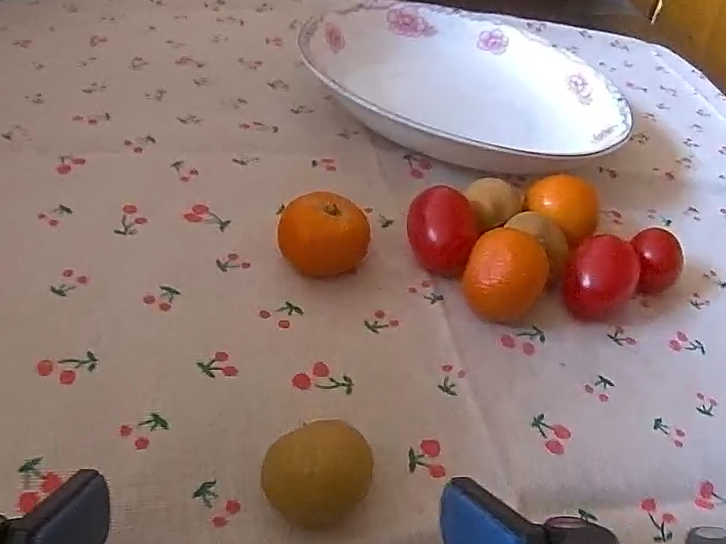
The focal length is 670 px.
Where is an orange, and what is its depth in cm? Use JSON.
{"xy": [323, 235], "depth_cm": 23.6}
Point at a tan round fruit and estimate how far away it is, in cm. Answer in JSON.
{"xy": [317, 469], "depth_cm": 16.8}
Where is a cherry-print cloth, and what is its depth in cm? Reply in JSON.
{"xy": [36, 280], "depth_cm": 22.8}
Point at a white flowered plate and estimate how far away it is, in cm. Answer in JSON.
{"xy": [471, 90], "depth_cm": 36.4}
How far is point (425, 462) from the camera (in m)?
0.197
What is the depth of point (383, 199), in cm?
28.8
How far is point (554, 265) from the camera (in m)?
0.249
